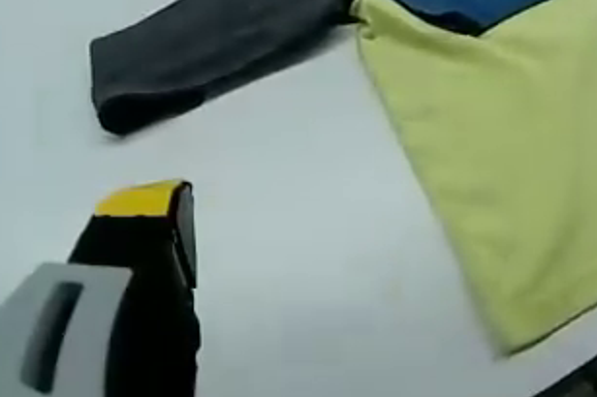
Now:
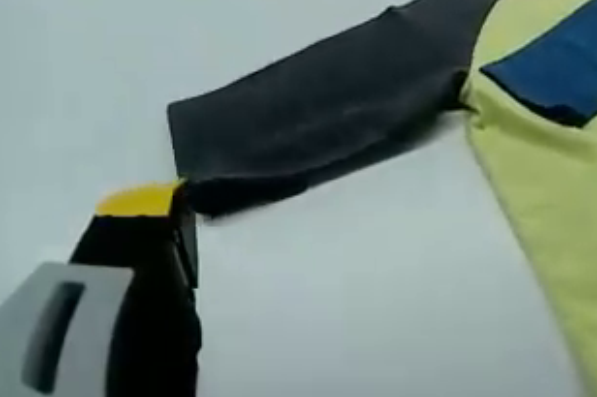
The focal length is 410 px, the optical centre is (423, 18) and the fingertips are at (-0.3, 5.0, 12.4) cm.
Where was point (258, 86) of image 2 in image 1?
[169, 17]
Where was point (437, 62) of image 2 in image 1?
out of view
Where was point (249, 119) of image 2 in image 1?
[157, 45]
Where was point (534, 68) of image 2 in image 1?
out of view
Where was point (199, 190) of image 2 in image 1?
[108, 108]
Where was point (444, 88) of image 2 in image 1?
[335, 2]
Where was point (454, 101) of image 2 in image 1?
[345, 15]
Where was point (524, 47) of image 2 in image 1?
out of view
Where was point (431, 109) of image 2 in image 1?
[322, 23]
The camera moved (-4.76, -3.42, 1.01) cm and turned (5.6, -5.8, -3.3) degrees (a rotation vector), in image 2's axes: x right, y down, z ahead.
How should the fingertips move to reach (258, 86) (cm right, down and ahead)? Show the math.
Match in image 1: (169, 17)
Lens distortion: too large to triangulate
Estimated depth: about 28.5 cm
Right of the camera: about -12.3 cm
Down from the camera: about 5.0 cm
Offset = (right, down, depth) - fingertips = (-12.3, 5.0, 28.5) - (-0.3, 5.0, 12.4) = (-12.0, 0.0, 16.1) cm
Between the fingers? no
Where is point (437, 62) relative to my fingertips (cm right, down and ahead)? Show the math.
Match in image 1: out of view, so can't triangulate
Estimated depth: about 31.7 cm
Right of the camera = (x - centre x) * depth / focal length = (437 - 423) * 31.7 / 410 = 1.1 cm
Down from the camera = (y - centre y) * depth / focal length = (62 - 18) * 31.7 / 410 = 3.4 cm
Offset = (right, down, depth) - fingertips = (1.1, 3.4, 31.7) - (-0.3, 5.0, 12.4) = (1.4, -1.6, 19.3) cm
Between the fingers? no
